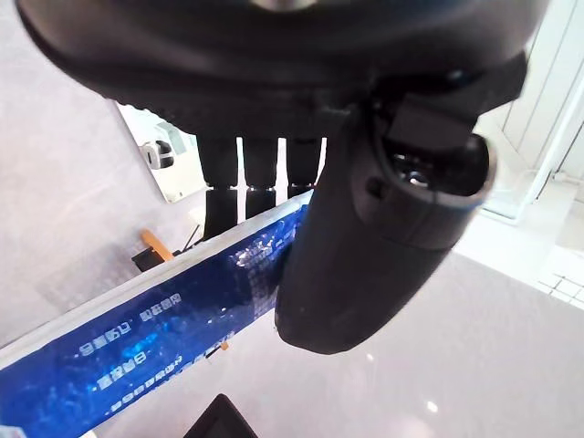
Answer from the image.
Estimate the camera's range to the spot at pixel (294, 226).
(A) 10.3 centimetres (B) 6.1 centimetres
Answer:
(A)
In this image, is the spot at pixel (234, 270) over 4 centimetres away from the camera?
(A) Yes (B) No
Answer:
(A)
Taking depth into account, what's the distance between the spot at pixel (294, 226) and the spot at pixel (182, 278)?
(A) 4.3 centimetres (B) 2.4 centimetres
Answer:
(A)
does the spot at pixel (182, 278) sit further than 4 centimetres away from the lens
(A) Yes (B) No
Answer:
(A)
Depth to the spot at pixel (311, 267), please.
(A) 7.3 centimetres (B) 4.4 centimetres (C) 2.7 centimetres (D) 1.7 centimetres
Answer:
(A)
